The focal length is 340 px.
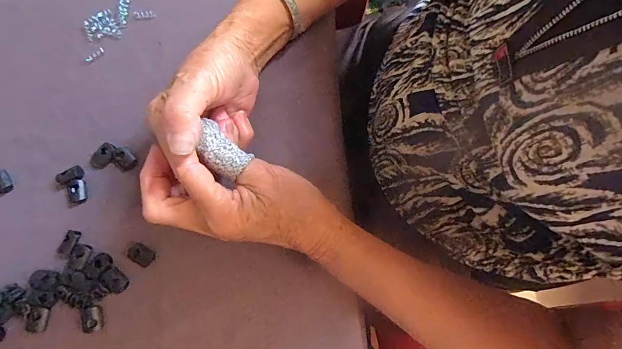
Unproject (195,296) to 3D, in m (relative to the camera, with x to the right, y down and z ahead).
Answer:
(-0.097, 0.102, 0.284)

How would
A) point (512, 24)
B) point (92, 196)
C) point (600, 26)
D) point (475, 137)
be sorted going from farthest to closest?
point (92, 196)
point (475, 137)
point (512, 24)
point (600, 26)

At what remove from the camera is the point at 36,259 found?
291 mm

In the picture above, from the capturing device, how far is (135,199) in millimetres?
300

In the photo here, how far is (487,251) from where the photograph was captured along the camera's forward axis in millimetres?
307

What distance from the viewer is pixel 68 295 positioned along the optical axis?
0.926 feet

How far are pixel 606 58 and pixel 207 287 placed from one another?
30.0 cm

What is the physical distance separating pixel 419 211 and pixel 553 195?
133mm

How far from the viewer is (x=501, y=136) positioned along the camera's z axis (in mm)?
225

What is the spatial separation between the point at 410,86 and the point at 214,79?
0.169 metres

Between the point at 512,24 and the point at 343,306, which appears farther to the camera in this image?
the point at 343,306

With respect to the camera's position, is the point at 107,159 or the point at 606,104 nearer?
the point at 606,104

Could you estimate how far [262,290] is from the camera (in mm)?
286

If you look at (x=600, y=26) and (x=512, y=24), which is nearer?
(x=600, y=26)

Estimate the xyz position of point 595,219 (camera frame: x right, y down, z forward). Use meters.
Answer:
(0.159, 0.025, 0.190)

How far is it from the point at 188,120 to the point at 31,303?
22.6 centimetres

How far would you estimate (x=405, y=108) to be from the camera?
30.3 cm

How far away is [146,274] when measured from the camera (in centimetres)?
28.7

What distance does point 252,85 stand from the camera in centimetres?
28.4

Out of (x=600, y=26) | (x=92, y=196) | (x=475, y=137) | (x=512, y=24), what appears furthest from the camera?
(x=92, y=196)

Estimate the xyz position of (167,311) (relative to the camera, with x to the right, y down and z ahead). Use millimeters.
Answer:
(-119, 114, 281)

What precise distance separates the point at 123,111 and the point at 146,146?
0.044m

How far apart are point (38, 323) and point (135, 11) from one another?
296mm
